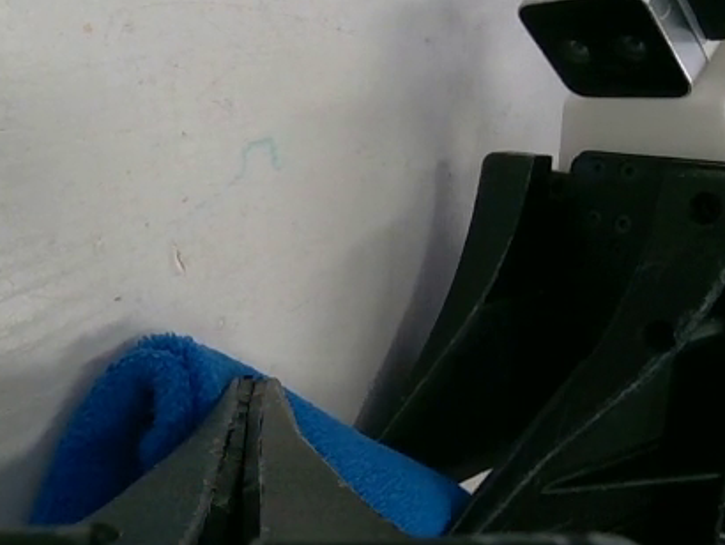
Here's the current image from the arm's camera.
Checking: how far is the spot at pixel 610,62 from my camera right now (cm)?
The camera is 20.1 centimeters from the spot at pixel 610,62.
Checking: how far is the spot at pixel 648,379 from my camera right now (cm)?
The camera is 16.7 centimeters from the spot at pixel 648,379.
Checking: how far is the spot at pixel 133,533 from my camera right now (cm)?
The camera is 6.9 centimeters from the spot at pixel 133,533.
